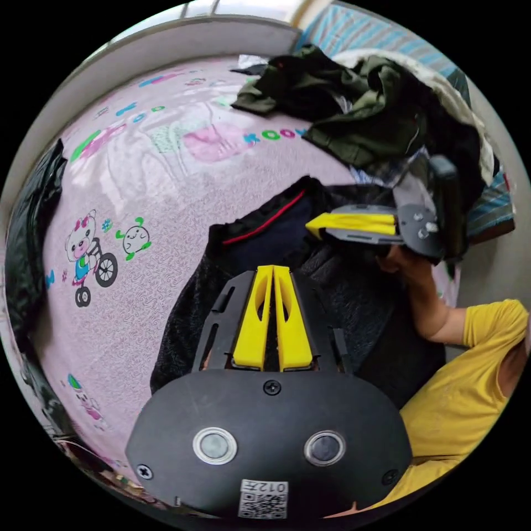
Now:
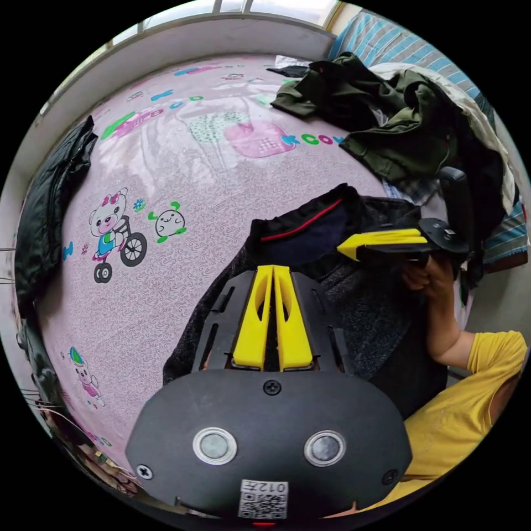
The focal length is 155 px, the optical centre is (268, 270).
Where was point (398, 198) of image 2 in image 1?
[367, 182]
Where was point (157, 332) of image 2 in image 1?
[139, 348]
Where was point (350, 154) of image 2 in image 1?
[314, 145]
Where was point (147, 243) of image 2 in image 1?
[118, 262]
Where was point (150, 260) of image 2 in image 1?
[122, 279]
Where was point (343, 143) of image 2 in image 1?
[306, 135]
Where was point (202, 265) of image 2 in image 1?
[170, 277]
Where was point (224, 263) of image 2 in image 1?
[190, 271]
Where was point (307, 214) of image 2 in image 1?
[270, 211]
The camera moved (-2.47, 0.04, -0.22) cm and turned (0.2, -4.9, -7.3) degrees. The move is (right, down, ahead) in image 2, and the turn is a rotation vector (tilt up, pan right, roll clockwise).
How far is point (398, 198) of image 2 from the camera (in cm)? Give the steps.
Match in image 1: (367, 182)
Lens distortion: too large to triangulate
Estimated depth ~ 22.6 cm
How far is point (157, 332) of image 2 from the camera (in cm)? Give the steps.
Match in image 1: (139, 348)
Lens distortion: too large to triangulate
Estimated depth ~ 16.0 cm
